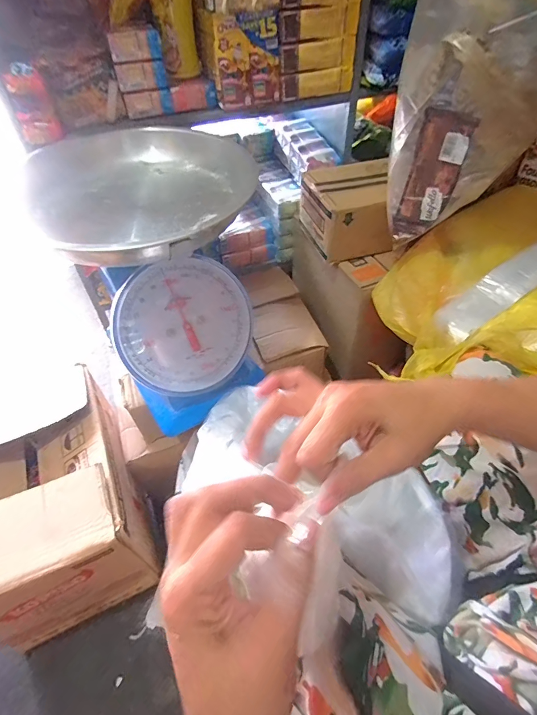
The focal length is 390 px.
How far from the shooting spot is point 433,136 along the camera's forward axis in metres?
0.475

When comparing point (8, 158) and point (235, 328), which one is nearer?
point (235, 328)

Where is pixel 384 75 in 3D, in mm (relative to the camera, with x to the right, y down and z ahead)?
(195, -473, 651)

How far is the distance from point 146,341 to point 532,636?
1.729 ft

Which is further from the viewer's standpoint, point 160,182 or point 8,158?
point 8,158

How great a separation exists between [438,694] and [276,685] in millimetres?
261

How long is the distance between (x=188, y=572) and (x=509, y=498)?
0.423 m

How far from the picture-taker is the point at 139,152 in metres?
0.578

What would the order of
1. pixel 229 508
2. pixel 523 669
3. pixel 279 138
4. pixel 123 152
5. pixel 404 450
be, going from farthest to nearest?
pixel 279 138, pixel 123 152, pixel 523 669, pixel 404 450, pixel 229 508

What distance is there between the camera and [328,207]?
609mm

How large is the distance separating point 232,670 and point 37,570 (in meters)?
0.476

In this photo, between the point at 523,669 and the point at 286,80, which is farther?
the point at 286,80

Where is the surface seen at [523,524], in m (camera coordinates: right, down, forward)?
(0.284, 0.186, 0.433)

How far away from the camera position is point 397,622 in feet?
1.249

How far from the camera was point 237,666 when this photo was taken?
0.534 ft

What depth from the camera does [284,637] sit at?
0.539ft

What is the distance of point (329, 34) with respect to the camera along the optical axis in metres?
0.614

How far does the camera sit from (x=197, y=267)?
1.903 ft

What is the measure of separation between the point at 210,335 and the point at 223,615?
471 mm

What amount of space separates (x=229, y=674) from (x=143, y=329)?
1.517ft

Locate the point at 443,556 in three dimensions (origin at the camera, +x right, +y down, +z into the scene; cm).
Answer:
(20.5, 23.3, 45.4)

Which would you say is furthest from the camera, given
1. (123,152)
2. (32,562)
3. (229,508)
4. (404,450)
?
(123,152)

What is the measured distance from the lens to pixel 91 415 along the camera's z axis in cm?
68.0
